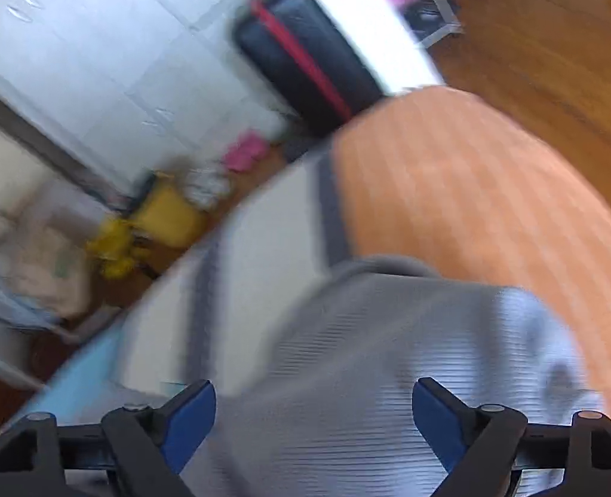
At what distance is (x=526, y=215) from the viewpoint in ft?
0.93

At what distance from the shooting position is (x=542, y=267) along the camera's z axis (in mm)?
251

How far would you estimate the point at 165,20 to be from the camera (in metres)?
1.51

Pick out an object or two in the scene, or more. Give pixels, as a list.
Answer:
- grey garment [407,380]

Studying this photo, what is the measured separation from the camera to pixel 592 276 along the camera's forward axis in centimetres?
23.0

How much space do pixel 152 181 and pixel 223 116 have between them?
44.3 cm

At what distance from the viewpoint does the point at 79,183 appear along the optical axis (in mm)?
1788

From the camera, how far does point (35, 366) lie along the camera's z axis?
1.79m

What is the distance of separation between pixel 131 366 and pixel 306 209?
0.27 meters

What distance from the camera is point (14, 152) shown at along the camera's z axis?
1.68 meters

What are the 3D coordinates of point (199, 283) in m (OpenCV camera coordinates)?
(-0.114, 0.037, 0.471)

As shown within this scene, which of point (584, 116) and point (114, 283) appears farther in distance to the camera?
point (114, 283)

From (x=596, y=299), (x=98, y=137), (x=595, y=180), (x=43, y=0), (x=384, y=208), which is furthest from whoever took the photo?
(x=98, y=137)

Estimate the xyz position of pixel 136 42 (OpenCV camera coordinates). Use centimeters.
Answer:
(-65.4, -81.2, 152.1)

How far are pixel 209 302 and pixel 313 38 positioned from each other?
0.72m

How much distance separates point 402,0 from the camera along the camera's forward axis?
1.43 meters

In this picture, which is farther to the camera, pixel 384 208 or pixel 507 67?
pixel 507 67

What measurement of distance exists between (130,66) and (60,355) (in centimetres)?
129.6
